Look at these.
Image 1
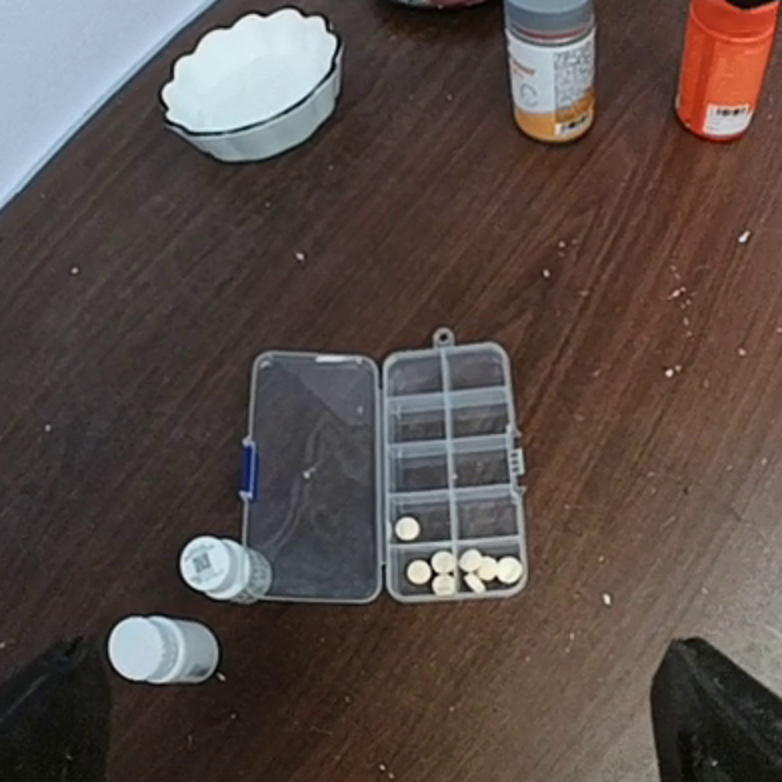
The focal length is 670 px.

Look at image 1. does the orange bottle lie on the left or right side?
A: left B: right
B: right
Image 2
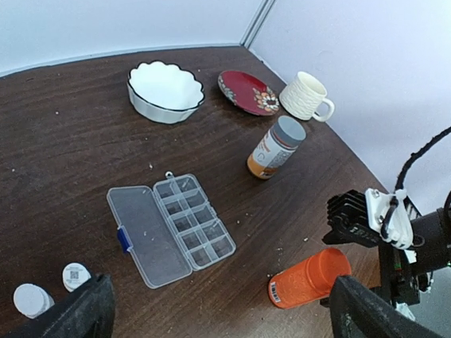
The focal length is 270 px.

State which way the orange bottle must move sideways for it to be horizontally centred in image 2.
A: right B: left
B: left
